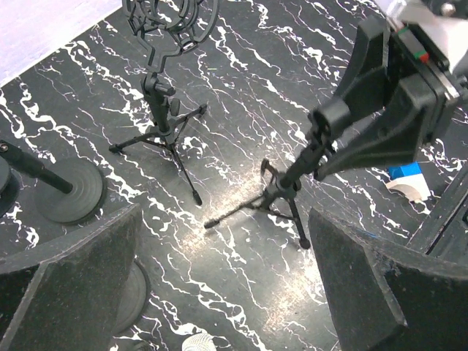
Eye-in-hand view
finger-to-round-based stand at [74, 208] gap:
376 millimeters
